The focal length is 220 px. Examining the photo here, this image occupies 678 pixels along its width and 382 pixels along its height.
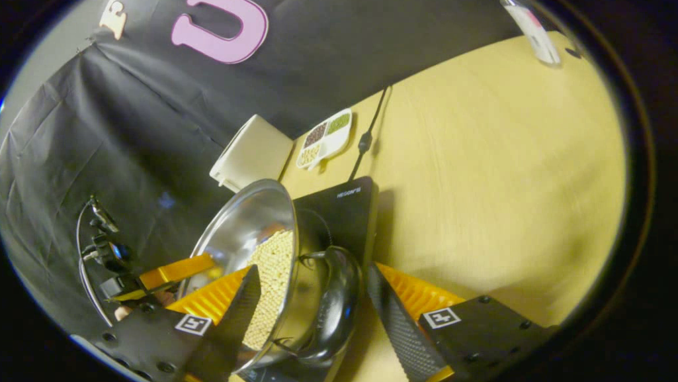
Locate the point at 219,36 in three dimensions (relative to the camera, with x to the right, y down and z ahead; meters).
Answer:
(-0.282, -0.442, 0.330)

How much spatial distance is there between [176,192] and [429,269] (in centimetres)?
77.2

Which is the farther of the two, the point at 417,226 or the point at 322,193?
the point at 322,193

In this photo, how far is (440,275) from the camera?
159mm

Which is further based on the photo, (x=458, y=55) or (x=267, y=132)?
(x=267, y=132)

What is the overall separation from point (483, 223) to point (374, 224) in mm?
105

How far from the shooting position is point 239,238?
0.982 ft

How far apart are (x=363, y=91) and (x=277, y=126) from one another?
11.67 inches

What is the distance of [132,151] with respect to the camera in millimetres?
460

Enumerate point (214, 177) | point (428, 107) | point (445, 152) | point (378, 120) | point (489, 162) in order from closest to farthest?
point (489, 162)
point (445, 152)
point (428, 107)
point (378, 120)
point (214, 177)

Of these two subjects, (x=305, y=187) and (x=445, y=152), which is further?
(x=305, y=187)

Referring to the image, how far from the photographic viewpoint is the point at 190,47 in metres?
0.349

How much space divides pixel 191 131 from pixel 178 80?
232 mm

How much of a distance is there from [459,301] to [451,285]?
71 mm

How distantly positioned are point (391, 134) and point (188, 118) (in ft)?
2.345

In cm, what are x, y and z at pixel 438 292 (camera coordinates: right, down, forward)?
(5.8, 6.5, 9.9)

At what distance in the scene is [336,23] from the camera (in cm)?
30.4

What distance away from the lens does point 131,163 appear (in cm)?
45.9

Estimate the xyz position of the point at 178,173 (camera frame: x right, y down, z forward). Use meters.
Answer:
(-0.556, -0.063, 0.585)

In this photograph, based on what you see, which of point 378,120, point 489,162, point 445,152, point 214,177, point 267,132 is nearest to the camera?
point 489,162

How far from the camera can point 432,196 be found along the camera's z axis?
0.702ft

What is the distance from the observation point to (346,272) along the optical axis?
0.141m

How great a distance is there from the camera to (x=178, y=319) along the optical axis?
0.055m
